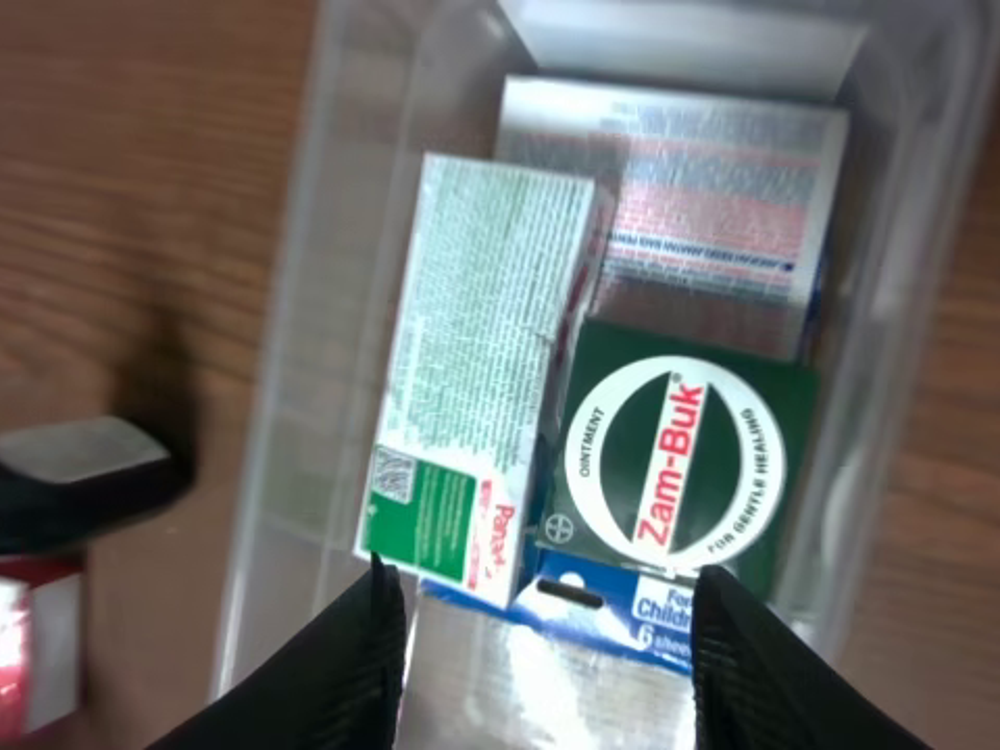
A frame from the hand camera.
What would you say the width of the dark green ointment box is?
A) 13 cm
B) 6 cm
B
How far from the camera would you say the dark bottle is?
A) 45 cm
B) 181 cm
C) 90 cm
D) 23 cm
D
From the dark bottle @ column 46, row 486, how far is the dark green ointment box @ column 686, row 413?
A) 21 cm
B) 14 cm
A
